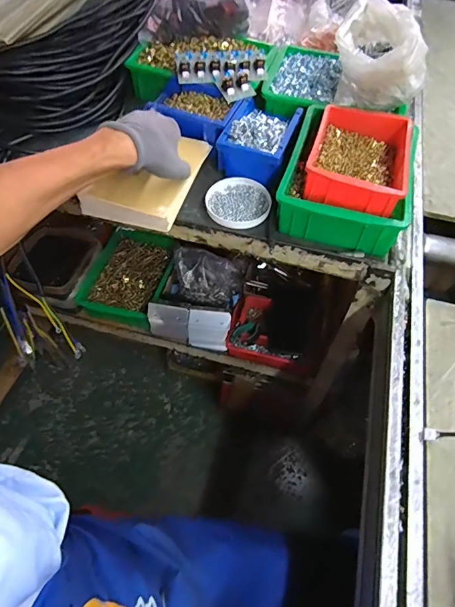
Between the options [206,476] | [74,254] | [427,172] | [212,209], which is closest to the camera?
[212,209]

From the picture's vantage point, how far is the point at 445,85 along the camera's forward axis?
0.85 meters

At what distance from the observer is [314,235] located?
57.2cm

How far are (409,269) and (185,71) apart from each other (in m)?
0.49

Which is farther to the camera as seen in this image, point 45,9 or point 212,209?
point 45,9

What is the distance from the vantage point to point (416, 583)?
382 millimetres

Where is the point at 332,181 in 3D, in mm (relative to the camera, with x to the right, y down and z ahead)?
(140, -162, 526)

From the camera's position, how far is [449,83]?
860 mm

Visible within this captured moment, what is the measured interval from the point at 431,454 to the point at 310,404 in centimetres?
54.3

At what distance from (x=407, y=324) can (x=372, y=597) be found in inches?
12.09

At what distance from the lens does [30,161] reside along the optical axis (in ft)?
1.31

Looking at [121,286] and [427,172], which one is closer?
[427,172]

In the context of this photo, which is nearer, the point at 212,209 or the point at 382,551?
the point at 382,551

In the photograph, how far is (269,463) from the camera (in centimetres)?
112.6

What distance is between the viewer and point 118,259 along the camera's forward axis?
3.333 feet

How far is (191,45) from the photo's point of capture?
0.72m

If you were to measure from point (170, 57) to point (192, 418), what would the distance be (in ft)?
3.00

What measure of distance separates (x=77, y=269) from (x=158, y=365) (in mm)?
478

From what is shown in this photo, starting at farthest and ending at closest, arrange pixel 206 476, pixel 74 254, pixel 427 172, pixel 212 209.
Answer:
pixel 206 476, pixel 74 254, pixel 427 172, pixel 212 209

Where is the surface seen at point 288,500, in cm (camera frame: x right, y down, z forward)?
(16.6, 53.1, 109.8)

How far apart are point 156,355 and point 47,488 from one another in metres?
0.87

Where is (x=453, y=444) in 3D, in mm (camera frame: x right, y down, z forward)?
(251, 155, 443)

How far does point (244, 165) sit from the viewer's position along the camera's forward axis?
633 millimetres
